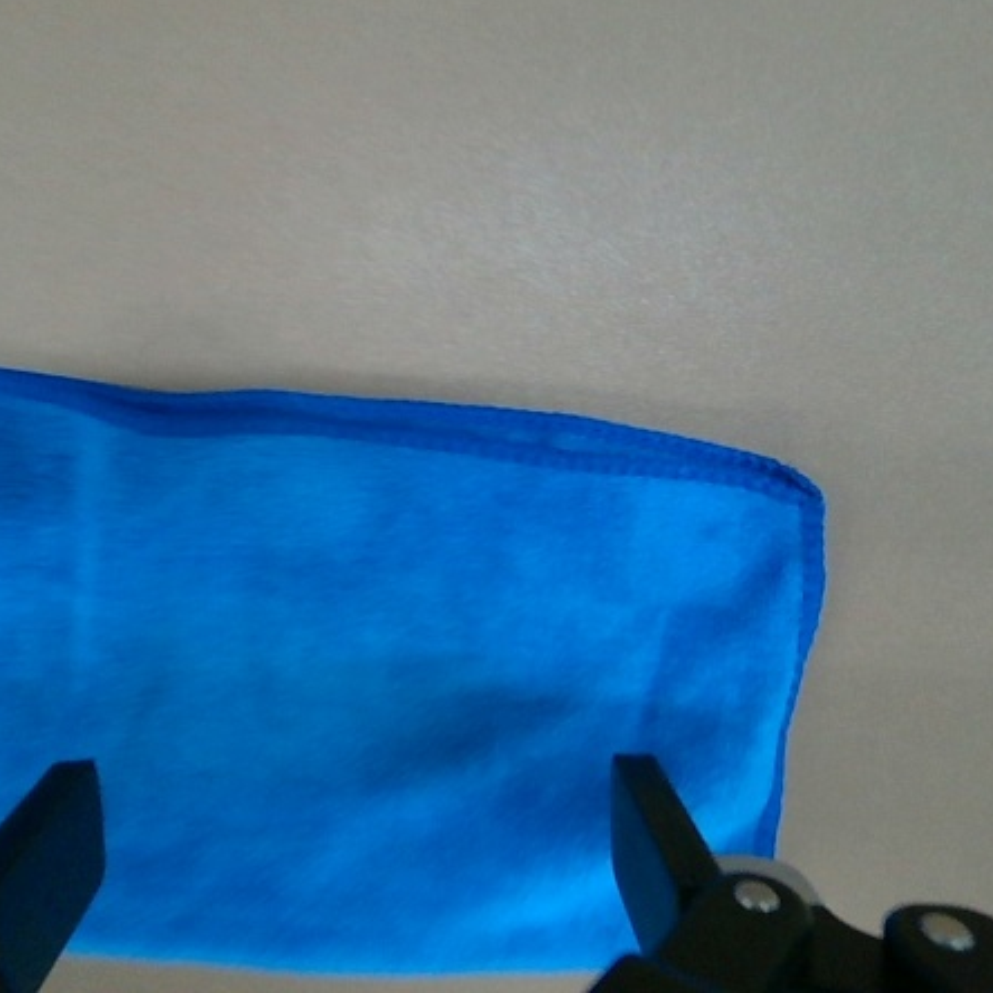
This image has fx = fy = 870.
How much more must the gripper move forward for its fingers to be level with the towel at pixel (352, 640)? (in millimeters) Leave out the unit. 53
Report the horizontal and vertical correction that brings the gripper in line with the towel at pixel (352, 640). (in millimeters) left 4 / up 9
